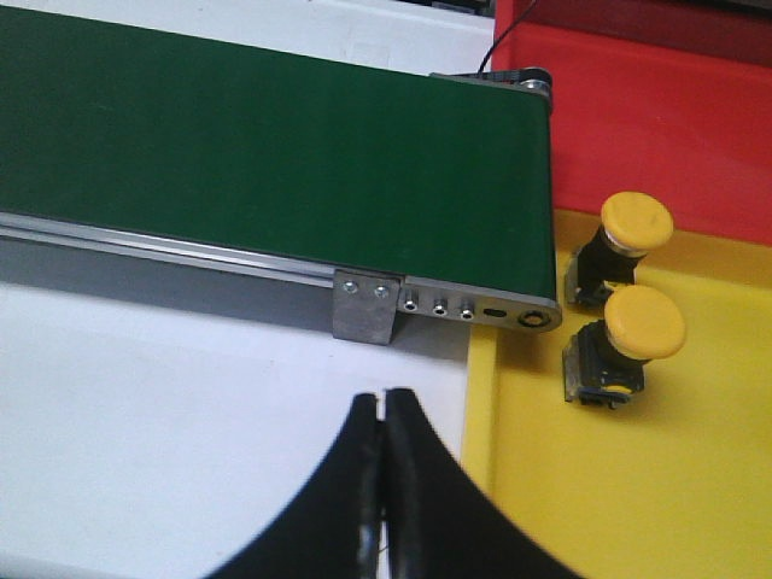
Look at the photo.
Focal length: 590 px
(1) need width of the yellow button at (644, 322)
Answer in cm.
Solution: It measures about 4 cm.
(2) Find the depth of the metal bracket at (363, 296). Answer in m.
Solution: About 0.30 m from the camera.
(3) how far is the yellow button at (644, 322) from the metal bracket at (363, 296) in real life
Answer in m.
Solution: Somewhere around 0.13 m.
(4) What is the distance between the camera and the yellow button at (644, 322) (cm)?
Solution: 28 cm, roughly.
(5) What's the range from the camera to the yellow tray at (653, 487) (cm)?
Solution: Depth: 31 cm.
